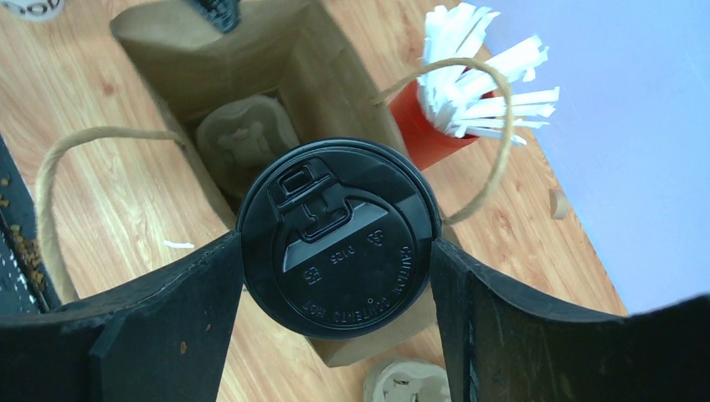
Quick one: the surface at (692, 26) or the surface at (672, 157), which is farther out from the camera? surface at (672, 157)
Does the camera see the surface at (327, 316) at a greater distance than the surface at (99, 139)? no
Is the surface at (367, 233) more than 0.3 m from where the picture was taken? no
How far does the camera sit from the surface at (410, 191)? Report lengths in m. 0.143
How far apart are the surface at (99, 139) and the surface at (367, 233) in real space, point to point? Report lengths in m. 0.420
